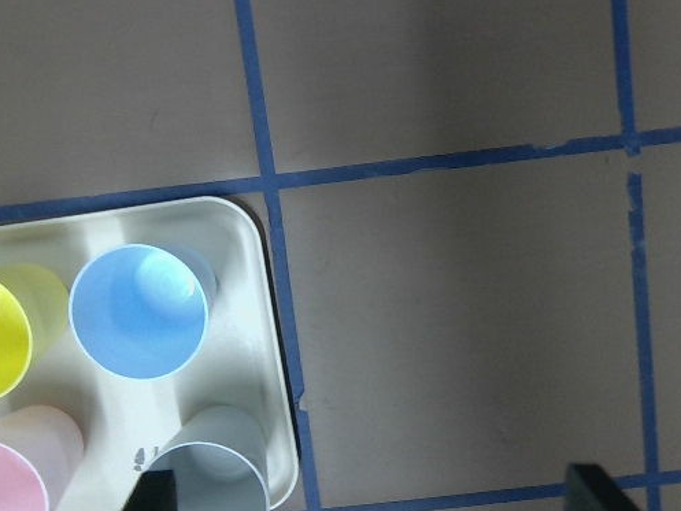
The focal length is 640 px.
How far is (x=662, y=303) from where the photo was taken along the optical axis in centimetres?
44.2

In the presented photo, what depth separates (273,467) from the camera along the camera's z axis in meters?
0.445

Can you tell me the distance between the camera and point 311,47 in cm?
41.0

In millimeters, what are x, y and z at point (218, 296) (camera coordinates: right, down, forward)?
(-83, 28, 430)

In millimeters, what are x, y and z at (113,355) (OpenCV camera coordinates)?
(-131, 58, 362)

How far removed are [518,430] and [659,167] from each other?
20.3 centimetres

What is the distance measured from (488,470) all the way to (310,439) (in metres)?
0.129

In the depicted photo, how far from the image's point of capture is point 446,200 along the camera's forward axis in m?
0.427

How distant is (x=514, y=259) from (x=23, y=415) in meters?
0.341

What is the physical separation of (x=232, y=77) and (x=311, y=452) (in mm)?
264

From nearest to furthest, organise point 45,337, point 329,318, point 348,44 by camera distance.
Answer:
point 45,337 < point 348,44 < point 329,318

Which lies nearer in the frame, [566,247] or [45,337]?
[45,337]

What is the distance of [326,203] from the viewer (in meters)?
0.425

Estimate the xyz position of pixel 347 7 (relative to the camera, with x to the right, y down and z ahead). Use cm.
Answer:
(0.4, -15.9, 40.7)

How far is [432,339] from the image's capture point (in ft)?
1.446

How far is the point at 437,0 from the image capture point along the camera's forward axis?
0.408 m

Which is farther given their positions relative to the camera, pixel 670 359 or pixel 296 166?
pixel 670 359

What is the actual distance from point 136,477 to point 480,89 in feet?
1.167

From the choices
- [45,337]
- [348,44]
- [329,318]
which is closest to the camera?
[45,337]

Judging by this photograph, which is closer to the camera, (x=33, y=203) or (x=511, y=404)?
(x=33, y=203)

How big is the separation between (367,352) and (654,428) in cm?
20.9

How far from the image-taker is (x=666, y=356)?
448 millimetres

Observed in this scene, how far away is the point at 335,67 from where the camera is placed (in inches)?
16.22
